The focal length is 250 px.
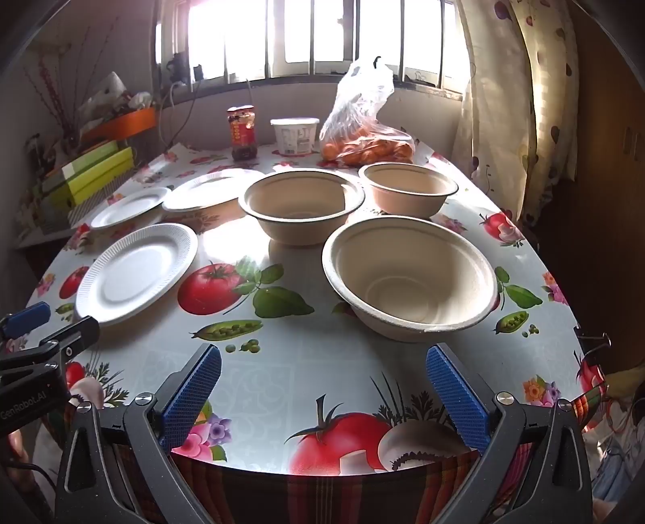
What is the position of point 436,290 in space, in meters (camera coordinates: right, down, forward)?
(0.102, 0.014, 0.203)

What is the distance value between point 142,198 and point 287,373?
0.487 meters

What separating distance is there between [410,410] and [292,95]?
2.704 feet

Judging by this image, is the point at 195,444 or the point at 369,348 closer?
the point at 195,444

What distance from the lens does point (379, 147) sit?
44.1 cm

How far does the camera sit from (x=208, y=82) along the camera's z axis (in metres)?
0.582

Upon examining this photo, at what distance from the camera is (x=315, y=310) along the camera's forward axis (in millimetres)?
196

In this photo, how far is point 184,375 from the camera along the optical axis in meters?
0.079

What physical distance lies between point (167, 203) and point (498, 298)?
0.464 metres

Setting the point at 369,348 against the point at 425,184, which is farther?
the point at 425,184

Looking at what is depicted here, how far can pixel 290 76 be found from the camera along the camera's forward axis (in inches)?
23.23

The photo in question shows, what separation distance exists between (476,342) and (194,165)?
69.7 cm

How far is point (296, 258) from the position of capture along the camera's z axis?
0.247 meters

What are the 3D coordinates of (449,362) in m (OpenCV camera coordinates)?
(0.052, 0.036, 0.086)

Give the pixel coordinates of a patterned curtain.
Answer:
[512, 100]

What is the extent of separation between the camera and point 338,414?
13.2cm

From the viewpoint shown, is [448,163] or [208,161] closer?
[448,163]

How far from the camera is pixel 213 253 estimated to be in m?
0.253
